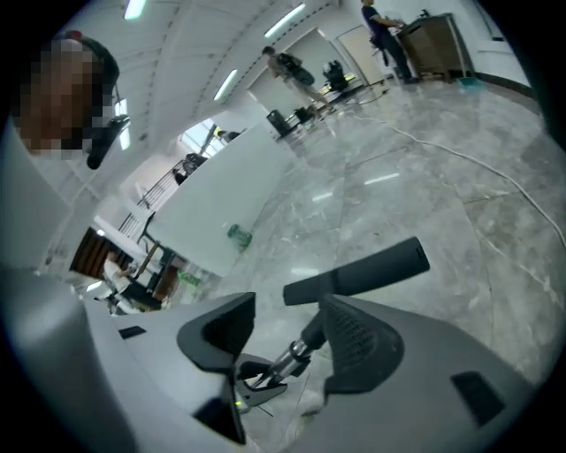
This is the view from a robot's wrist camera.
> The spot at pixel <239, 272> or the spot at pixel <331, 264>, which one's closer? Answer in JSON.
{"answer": "spot at pixel <331, 264>"}
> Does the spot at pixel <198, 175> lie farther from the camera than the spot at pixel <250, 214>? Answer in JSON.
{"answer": false}
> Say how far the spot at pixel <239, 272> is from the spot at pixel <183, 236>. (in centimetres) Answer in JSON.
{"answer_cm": 39.5}
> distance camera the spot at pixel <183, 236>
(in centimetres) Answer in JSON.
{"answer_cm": 67.3}
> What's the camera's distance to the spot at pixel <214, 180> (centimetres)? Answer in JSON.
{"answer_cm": 83.2}
